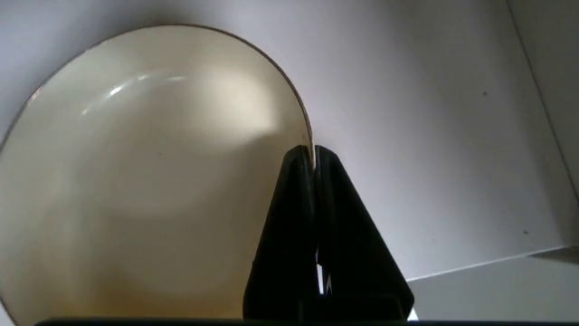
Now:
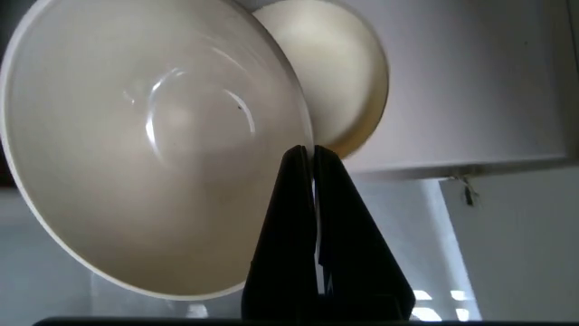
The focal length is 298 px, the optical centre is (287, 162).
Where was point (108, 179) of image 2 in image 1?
out of view
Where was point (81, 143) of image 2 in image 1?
out of view
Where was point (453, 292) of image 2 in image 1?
out of view
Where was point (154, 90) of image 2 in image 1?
out of view
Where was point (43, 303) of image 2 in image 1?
out of view
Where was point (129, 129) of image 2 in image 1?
out of view
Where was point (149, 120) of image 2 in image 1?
out of view
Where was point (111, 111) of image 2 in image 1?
out of view
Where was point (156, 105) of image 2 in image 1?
out of view
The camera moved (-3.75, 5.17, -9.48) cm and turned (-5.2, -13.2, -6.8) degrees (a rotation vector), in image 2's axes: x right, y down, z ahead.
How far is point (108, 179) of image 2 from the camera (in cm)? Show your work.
Match in image 1: out of view, so can't triangulate
Depth by eye ≈ 18.1 cm
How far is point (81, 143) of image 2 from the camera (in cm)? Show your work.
Match in image 1: out of view, so can't triangulate
Depth by eye ≈ 17.4 cm
